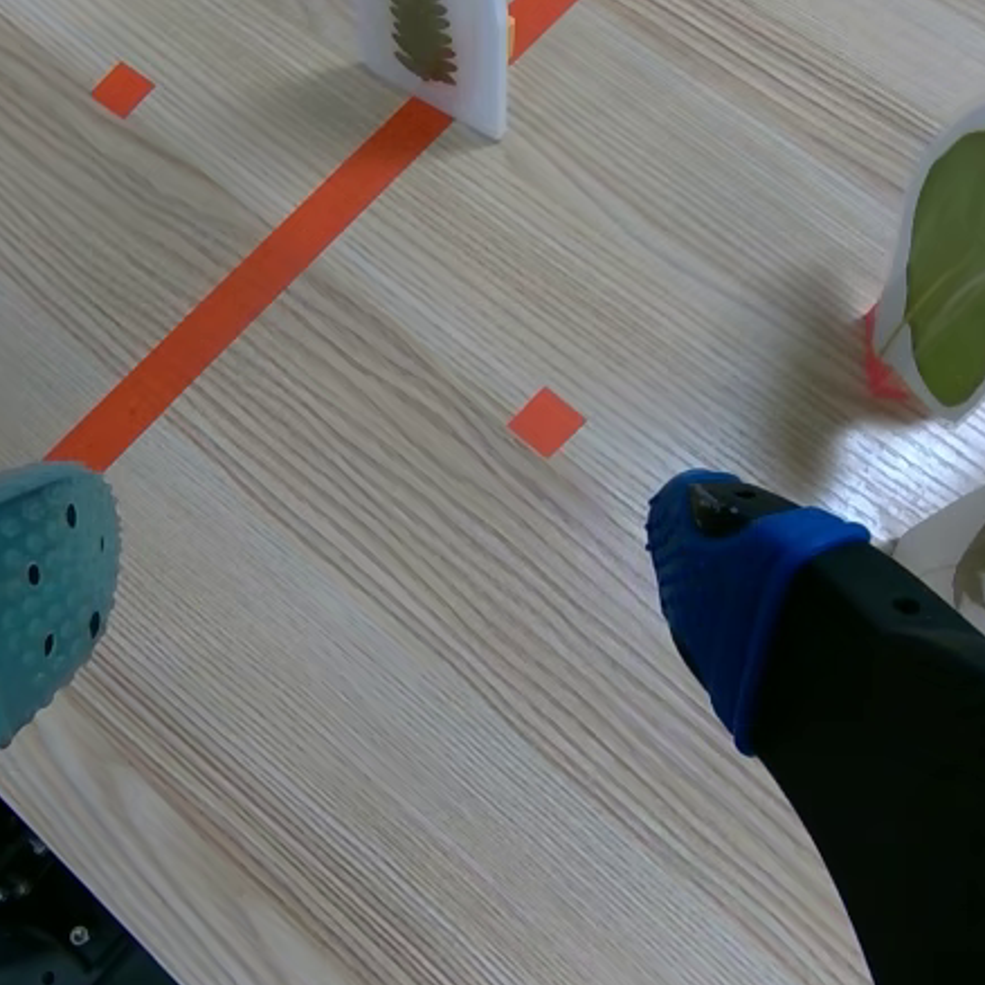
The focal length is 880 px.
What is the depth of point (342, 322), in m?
0.327
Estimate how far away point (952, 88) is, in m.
0.358
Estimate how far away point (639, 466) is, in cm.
31.3
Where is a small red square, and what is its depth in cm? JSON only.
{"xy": [549, 421], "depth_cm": 31.7}
